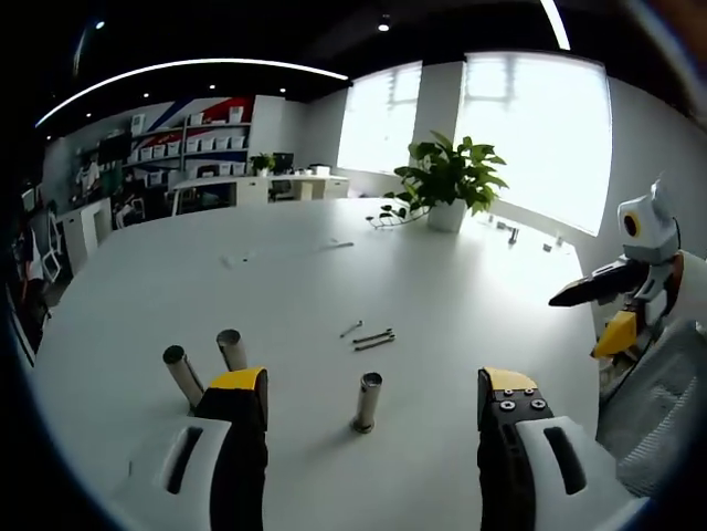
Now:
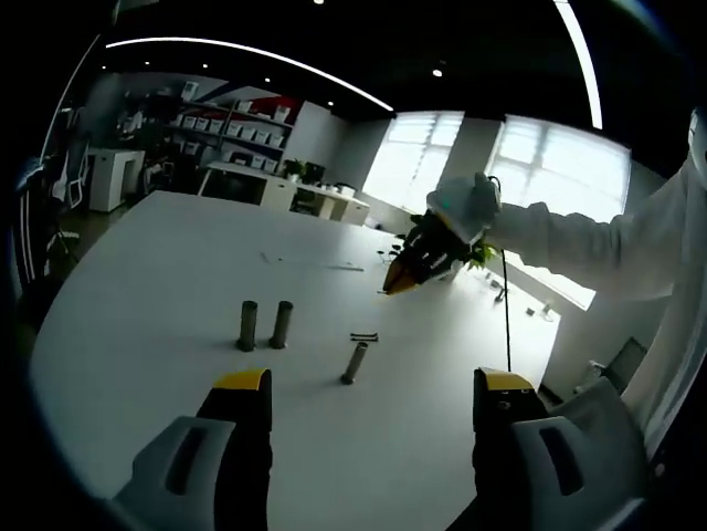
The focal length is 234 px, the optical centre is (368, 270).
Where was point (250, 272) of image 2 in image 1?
[207, 288]
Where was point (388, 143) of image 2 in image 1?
[351, 112]
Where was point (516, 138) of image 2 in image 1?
[482, 75]
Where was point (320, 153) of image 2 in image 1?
[285, 140]
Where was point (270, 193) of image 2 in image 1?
[242, 194]
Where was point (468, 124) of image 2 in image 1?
[429, 72]
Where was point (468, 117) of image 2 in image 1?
[427, 65]
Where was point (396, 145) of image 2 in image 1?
[359, 112]
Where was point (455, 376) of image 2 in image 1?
[511, 358]
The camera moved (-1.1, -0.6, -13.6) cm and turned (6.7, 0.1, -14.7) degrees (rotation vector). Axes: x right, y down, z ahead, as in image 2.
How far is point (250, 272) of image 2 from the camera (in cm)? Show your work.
Same point in image 1: (207, 288)
Lens distortion: too large to triangulate
Estimated depth ≈ 43.1 cm
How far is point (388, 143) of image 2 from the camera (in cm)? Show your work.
Same point in image 1: (351, 112)
Lens distortion: too large to triangulate
Estimated depth ≈ 407.1 cm
